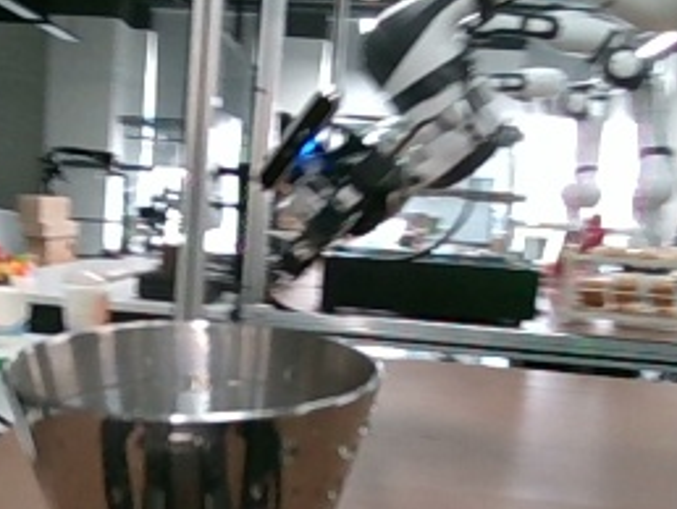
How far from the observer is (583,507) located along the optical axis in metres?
0.834

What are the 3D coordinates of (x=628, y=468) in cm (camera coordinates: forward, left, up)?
(99.1, -28.1, -20.9)

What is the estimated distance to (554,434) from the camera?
1121mm

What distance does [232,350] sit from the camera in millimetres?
153

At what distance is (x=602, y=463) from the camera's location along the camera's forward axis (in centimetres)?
100.7

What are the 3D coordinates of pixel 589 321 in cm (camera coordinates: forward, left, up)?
(240.7, -57.7, -16.1)

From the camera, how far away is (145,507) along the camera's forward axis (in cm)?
10.8

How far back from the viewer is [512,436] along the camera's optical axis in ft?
3.560

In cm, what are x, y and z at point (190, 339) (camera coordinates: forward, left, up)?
(15.4, 2.3, -1.3)

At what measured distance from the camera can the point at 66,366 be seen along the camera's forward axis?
5.46 inches

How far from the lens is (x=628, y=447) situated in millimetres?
1091

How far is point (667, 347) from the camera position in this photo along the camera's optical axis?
2.199 m

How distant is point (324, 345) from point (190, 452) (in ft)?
0.143
